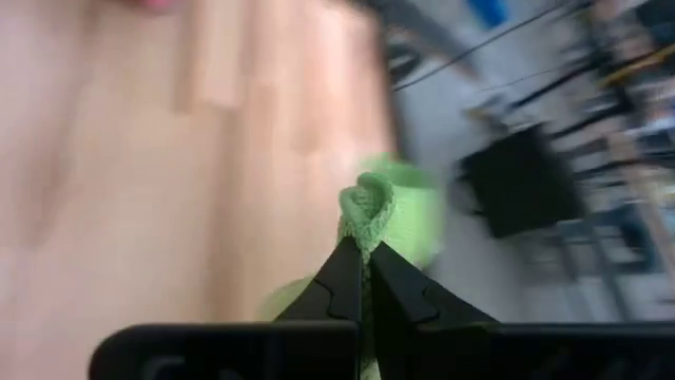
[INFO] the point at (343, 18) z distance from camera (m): 0.57
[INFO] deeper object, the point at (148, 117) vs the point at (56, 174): point at (148, 117)
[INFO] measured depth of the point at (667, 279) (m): 2.19
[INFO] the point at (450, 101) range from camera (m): 2.80
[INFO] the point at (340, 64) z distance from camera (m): 0.51
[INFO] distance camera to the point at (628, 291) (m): 2.32
